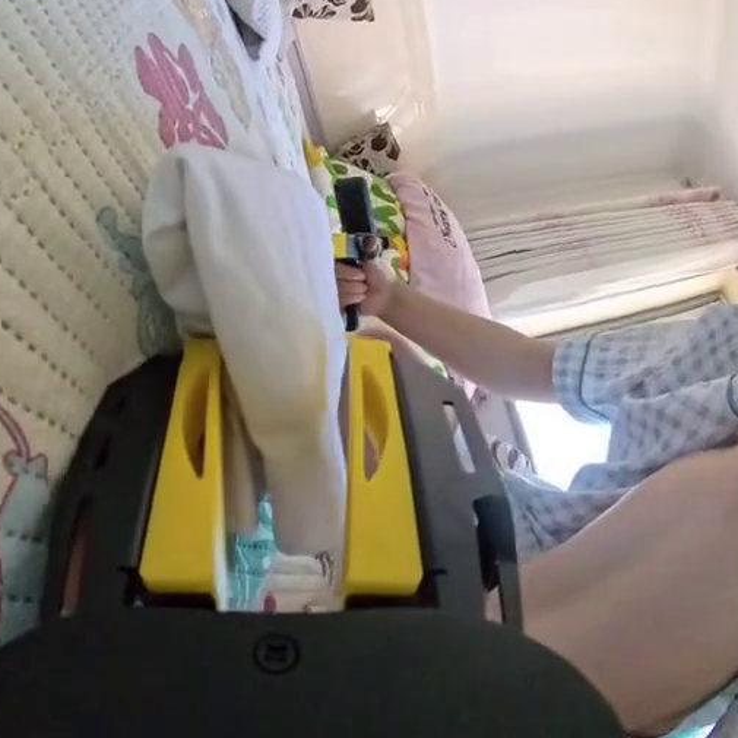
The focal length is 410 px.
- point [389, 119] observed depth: 174.3 cm
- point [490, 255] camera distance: 193.0 cm
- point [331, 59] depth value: 140.8 cm
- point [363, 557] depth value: 6.8 cm
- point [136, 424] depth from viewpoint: 8.1 cm
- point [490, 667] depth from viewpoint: 5.0 cm
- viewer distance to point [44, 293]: 7.6 cm
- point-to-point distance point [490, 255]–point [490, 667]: 205.3 cm
